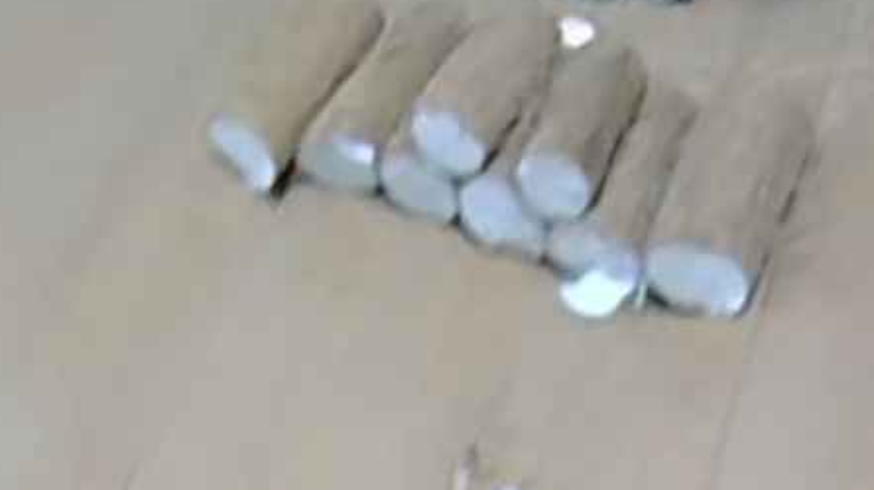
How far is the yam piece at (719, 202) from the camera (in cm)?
66.4
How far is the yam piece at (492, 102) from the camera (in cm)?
68.2
